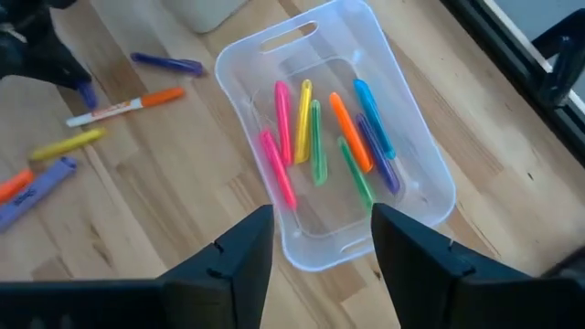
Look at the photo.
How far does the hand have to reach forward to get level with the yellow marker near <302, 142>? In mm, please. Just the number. 198
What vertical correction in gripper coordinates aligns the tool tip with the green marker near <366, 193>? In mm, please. down by 76
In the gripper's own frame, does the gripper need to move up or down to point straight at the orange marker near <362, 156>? down
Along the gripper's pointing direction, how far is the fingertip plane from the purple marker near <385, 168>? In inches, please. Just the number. 7.2
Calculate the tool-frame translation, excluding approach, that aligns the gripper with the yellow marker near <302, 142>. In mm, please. left by 6 and down by 29
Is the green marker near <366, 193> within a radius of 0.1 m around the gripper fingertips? No.
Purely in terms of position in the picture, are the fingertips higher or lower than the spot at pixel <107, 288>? Higher.
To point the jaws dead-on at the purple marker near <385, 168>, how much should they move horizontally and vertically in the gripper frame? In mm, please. right by 77 and down by 53
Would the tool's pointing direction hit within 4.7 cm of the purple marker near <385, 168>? No.
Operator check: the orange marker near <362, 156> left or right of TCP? right
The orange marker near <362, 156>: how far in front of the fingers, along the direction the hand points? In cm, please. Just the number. 18.7
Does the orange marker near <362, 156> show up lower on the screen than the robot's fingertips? No.
